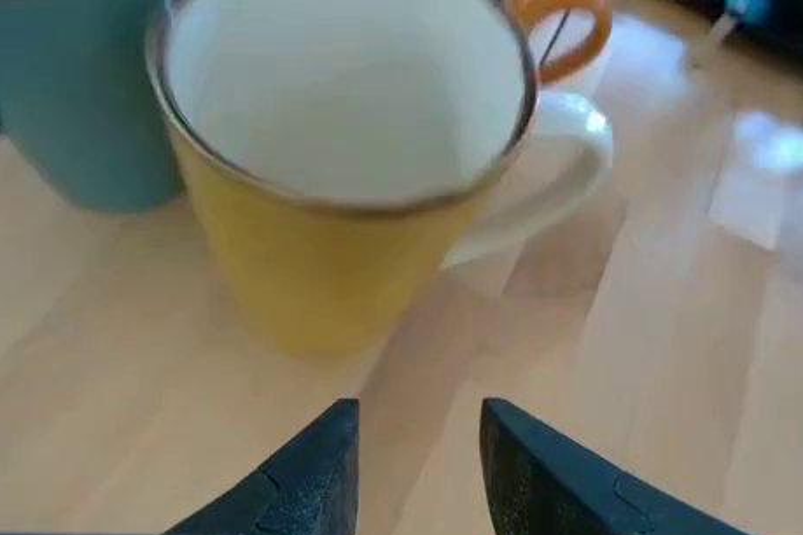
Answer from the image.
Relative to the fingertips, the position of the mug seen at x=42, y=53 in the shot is higher.
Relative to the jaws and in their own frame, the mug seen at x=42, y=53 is 10 cm to the left, 7 cm up and 8 cm forward.
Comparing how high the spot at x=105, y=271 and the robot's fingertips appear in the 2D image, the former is higher.
